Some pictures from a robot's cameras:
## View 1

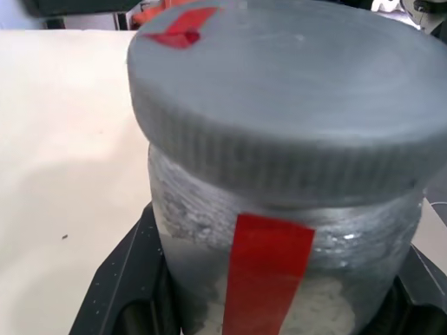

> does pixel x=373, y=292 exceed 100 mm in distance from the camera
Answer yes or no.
No.
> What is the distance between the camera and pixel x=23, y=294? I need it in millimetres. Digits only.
209
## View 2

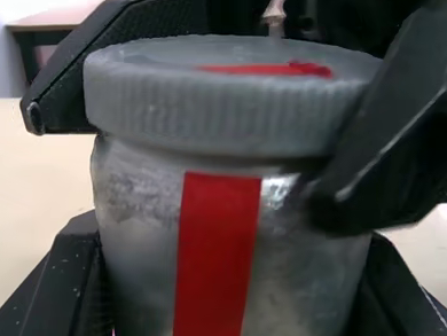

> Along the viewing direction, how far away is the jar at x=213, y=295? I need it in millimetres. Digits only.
60
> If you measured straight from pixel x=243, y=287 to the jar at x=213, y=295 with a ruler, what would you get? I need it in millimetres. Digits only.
4
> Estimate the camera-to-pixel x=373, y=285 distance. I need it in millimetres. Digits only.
70
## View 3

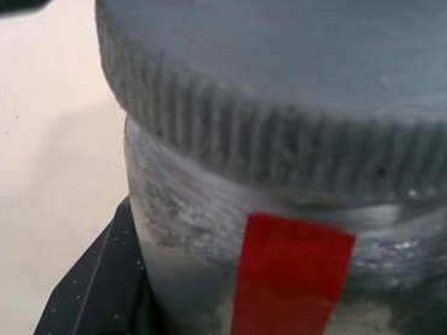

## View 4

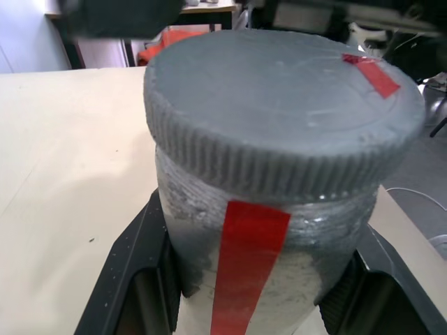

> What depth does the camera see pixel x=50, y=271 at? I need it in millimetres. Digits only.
214
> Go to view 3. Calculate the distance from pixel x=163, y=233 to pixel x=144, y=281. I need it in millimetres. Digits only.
12
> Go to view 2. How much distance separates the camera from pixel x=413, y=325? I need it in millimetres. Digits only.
63
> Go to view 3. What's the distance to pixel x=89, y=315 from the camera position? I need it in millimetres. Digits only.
61
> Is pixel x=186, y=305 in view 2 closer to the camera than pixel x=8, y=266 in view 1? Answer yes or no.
Yes.
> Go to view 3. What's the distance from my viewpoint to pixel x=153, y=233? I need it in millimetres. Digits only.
58
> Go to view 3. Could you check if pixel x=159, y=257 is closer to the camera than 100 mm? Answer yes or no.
Yes.
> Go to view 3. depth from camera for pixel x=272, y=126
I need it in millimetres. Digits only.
46
